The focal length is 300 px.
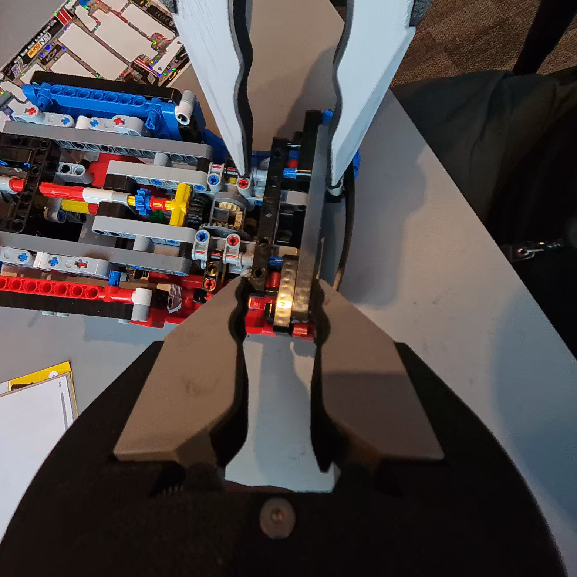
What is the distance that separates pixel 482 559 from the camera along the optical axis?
43mm

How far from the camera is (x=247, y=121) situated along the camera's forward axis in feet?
0.457

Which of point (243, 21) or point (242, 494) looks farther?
point (243, 21)

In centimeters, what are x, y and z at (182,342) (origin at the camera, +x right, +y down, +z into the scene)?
(-3.3, 1.7, 9.2)

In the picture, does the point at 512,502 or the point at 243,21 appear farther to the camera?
the point at 243,21

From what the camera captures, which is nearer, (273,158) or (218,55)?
(218,55)

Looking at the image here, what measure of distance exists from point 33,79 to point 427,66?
1.197 metres

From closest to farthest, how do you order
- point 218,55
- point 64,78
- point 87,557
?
point 87,557, point 218,55, point 64,78

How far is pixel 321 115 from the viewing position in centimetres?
16.5

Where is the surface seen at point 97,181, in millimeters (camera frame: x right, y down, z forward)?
(-105, -57, 165)

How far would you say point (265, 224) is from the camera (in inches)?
5.82

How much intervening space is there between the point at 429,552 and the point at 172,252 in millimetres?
147

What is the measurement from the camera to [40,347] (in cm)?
21.8

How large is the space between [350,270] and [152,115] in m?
0.143

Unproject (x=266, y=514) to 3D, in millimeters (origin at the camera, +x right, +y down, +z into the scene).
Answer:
(-4, 39, 48)

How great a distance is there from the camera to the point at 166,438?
0.063 meters

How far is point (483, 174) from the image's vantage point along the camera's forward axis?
28.9 cm

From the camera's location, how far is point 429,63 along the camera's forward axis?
3.383 ft

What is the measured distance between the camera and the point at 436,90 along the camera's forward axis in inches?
13.31

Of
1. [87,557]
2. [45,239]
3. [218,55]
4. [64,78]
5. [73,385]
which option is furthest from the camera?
[73,385]

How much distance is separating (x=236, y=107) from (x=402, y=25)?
0.064 metres

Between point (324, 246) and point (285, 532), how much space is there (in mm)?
175

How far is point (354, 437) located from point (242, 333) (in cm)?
5.9
